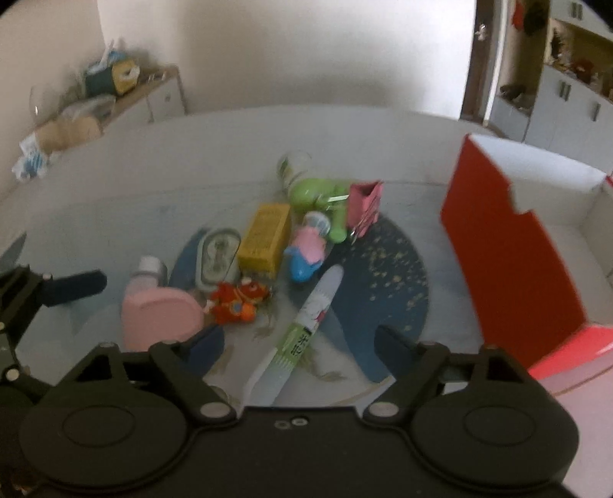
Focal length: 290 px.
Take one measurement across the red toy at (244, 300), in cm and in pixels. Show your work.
Physical size ~ 4.7 cm
Opposite edges: (208, 304), (266, 298)
Apparent size = sqrt((266 - 208)**2 + (304 - 298)**2) = 58 px
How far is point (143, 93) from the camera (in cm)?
75.4
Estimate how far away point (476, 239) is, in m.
0.217
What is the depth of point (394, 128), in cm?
45.0
